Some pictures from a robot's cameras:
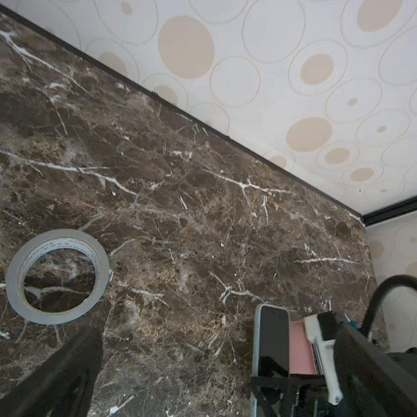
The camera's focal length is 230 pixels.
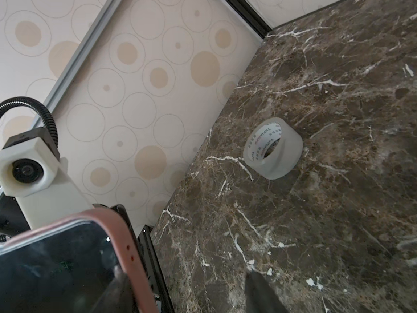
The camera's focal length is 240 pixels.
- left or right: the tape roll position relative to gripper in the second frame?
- Right.
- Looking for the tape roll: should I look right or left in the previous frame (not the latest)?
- Left.
